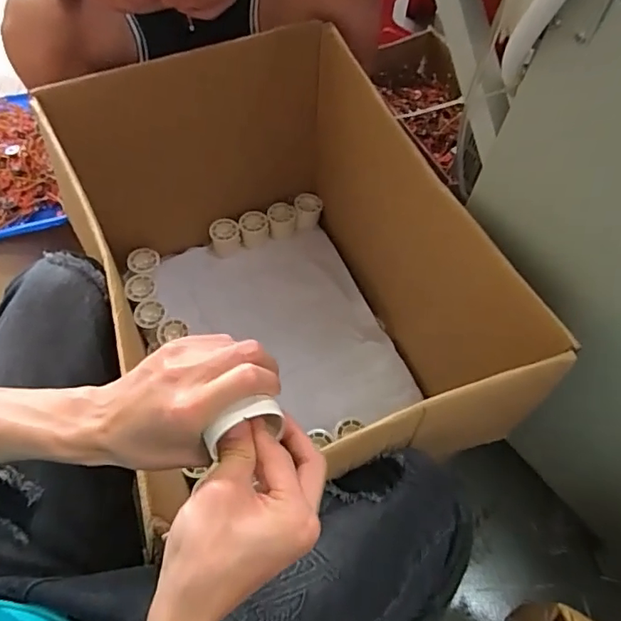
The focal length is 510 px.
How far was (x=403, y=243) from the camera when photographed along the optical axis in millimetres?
732

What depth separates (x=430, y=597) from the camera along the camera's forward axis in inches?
18.10

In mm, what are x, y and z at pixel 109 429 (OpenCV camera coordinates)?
(-127, 75, 322)

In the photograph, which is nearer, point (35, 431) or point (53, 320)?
point (35, 431)

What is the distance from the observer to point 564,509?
768 mm

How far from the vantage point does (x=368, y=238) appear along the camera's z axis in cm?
81.2

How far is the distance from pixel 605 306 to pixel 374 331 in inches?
14.81

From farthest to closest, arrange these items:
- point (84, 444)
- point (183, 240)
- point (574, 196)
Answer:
point (183, 240), point (574, 196), point (84, 444)

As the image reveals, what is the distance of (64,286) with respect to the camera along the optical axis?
514mm

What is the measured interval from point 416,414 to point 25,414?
310 millimetres

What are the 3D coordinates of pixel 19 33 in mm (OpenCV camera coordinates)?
(-397, -379, 699)

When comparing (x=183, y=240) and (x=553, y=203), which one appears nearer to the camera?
(x=553, y=203)

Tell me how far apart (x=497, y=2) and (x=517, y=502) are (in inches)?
28.26

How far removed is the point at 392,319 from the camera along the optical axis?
87.1 centimetres

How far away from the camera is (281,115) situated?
72.0 cm

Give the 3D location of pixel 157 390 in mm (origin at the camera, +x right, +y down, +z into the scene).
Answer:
(-92, 48, 308)

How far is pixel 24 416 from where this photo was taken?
336 mm

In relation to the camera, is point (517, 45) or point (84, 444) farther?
point (517, 45)

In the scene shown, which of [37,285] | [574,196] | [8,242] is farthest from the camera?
[8,242]

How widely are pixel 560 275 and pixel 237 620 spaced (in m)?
0.52

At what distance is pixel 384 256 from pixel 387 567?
471 millimetres

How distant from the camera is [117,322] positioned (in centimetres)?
49.6

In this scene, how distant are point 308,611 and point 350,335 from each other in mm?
533
